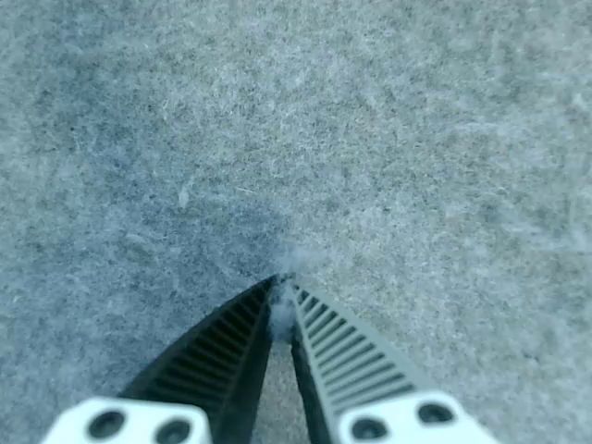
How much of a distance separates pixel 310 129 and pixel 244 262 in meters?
0.047

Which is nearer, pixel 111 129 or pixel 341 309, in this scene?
pixel 341 309

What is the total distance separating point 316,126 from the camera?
0.439 feet

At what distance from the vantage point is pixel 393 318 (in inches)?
5.03

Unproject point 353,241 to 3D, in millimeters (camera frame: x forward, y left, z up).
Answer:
(130, -18, -6)

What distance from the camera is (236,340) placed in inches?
4.04

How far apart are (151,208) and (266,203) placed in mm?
38

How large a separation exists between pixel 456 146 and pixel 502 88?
2.3 centimetres

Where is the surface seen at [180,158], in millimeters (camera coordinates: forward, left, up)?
(136, 37, 21)

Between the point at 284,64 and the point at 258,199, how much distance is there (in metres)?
0.045

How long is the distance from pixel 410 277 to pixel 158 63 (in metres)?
0.107

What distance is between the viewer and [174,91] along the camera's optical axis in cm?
13.8

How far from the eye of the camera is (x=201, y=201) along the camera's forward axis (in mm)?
134

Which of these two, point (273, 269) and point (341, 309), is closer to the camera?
point (341, 309)

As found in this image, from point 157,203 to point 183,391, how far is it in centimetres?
6.9

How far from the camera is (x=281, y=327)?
0.392 feet

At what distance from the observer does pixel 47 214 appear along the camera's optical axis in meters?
0.138

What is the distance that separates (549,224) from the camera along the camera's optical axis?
127 mm

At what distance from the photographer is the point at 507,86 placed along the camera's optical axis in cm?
13.1

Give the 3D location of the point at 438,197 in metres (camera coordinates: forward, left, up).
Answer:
(0.129, -0.044, 0.008)
